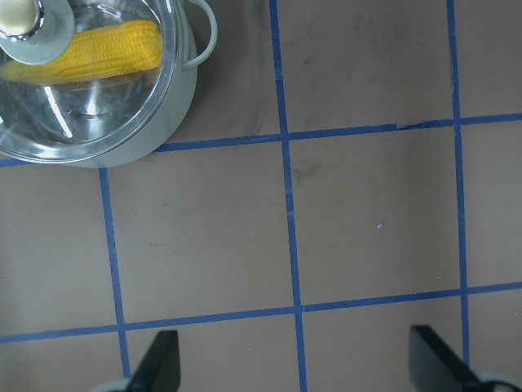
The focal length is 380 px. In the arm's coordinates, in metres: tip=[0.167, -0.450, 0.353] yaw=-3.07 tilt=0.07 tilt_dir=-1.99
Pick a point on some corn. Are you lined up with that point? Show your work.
Corn: at (89, 53)
Going straight down, the gripper lands at: (264, 231)
Error right in the picture ≈ -0.183 m
Error up in the picture ≈ 0.206 m
Picture right, in the arm's axes = (cos(yaw), sin(yaw)) = (cos(-3.07), sin(-3.07)) = (-0.997, -0.072)
Picture up, in the arm's axes = (-sin(yaw), cos(yaw)) = (0.072, -0.997)
Move = error right · picture right + error up · picture up = -0.183 · (-0.997, -0.072) + 0.206 · (0.072, -0.997) = (0.197, -0.192) m
New position = tip + move = (0.167, -0.450) + (0.197, -0.192) = (0.364, -0.642) m
Length of the move = √(0.197² + (-0.192)²) = 0.275 m
Lined up (within 0.02 m)? 0.275 ≥ 0.02, so no
